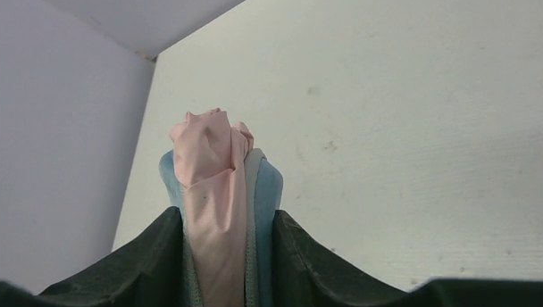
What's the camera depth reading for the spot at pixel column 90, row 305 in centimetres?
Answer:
Approx. 4.6 centimetres
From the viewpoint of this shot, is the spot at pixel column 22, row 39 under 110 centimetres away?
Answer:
Yep
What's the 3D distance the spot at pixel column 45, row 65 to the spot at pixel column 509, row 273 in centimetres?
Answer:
Approx. 85.2 centimetres
